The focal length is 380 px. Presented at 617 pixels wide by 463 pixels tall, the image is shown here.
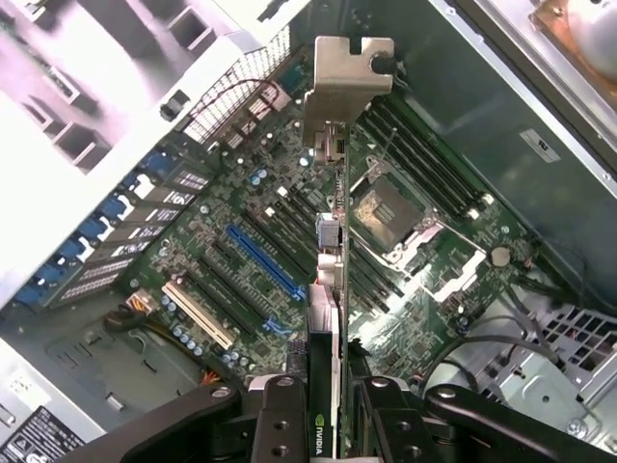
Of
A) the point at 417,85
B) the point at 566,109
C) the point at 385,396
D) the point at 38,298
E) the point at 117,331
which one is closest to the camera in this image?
the point at 385,396

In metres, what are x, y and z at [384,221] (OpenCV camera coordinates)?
(0.075, -0.014, 0.374)

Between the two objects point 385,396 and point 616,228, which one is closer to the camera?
point 385,396

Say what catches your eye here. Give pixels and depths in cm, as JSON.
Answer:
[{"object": "gpu", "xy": [329, 280], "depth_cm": 15.5}, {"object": "CPU socket", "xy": [386, 217], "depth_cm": 37.4}, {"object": "motherboard", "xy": [241, 231], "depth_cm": 36.9}]

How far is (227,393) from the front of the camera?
0.099 metres

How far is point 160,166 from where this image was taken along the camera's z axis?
0.829ft

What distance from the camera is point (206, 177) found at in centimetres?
34.1

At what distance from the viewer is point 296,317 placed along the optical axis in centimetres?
37.7

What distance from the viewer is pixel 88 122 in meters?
0.376

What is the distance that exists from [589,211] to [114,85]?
0.433 meters

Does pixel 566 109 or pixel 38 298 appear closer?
pixel 566 109

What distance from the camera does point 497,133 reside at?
290 mm

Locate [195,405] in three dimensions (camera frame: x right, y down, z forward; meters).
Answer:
(-0.027, 0.041, 0.092)

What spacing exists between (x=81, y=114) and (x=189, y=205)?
14.3 centimetres

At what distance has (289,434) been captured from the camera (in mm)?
80

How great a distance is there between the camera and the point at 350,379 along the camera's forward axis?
12.1 cm

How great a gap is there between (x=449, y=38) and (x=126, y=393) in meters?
0.326

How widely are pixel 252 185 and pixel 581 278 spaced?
33.7 centimetres
